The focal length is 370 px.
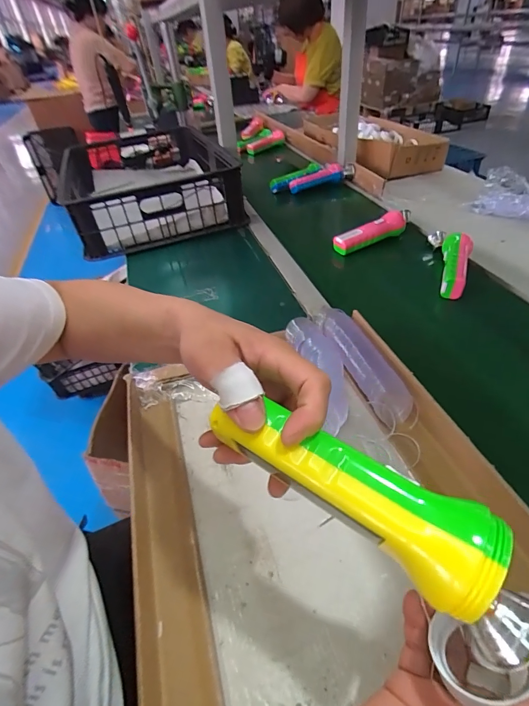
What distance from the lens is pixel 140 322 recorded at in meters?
0.312

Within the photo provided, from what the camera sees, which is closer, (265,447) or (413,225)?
(265,447)

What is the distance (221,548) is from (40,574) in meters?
0.161

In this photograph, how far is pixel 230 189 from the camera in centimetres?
88.9

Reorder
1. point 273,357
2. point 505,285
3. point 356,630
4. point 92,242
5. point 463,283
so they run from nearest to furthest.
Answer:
1. point 273,357
2. point 356,630
3. point 463,283
4. point 505,285
5. point 92,242

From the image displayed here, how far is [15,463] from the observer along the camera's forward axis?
11.53 inches

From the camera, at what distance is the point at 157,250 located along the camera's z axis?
2.954 feet

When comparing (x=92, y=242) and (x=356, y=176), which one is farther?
(x=356, y=176)

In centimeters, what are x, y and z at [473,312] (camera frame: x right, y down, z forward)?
(35.8, -6.8, 63.5)

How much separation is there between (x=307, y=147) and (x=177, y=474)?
1343 millimetres

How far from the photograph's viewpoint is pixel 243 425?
0.198 m

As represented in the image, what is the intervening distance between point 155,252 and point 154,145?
677 millimetres

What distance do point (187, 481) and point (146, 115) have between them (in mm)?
2524

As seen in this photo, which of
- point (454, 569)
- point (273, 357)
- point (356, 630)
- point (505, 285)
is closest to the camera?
point (454, 569)

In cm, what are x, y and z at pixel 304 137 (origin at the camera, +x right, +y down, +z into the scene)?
(15.3, -81.9, 141.6)

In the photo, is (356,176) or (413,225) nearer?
(413,225)

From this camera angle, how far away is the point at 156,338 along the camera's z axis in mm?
305

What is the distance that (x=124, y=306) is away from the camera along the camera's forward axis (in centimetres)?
33.0

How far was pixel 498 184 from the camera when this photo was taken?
3.206 feet

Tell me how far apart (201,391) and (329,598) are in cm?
29.6

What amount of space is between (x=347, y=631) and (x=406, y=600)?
0.099 m

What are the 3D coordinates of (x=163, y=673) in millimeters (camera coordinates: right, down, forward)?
(-80, 254, 294)

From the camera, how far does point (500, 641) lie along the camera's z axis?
0.608 feet
